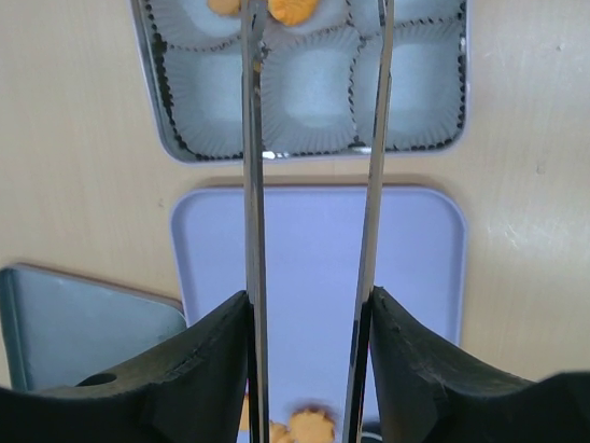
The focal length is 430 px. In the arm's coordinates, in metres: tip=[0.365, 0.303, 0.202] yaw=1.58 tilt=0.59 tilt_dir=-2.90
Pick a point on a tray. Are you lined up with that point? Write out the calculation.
Tray: pixel (69, 327)
Spot straight below the gripper: (355, 201)
Gap right in the image ≈ -0.267 m
Gap up in the image ≈ -0.124 m
Image right, in the arm's axes = (cos(yaw), sin(yaw)) = (cos(1.58), sin(1.58)) = (-0.009, 1.000)
Image up, in the arm's axes = (-sin(yaw), cos(yaw)) = (-1.000, -0.009)
Move = gap right · image right + gap up · image up = -0.267 · (-0.009, 1.000) + (-0.124) · (-1.000, -0.009) = (0.126, -0.266) m
New position = tip + move = (0.365, 0.303) + (0.126, -0.266) = (0.491, 0.037) m
Length of the move = √(0.126² + (-0.266)²) = 0.294 m
Lined up (within 0.02 m)? 0.294 ≥ 0.02, so no
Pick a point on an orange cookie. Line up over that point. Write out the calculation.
Orange cookie: pixel (310, 426)
Spot straight below the gripper: (355, 201)
Gap right in the image ≈ -0.039 m
Gap up in the image ≈ -0.201 m
Image right, in the arm's axes = (cos(yaw), sin(yaw)) = (cos(1.58), sin(1.58)) = (-0.009, 1.000)
Image up, in the arm's axes = (-sin(yaw), cos(yaw)) = (-1.000, -0.009)
Move = gap right · image right + gap up · image up = -0.039 · (-0.009, 1.000) + (-0.201) · (-1.000, -0.009) = (0.201, -0.037) m
New position = tip + move = (0.365, 0.303) + (0.201, -0.037) = (0.566, 0.266) m
Length of the move = √(0.201² + (-0.037)²) = 0.204 m
Already lined up (within 0.02 m)? 0.204 ≥ 0.02, so no
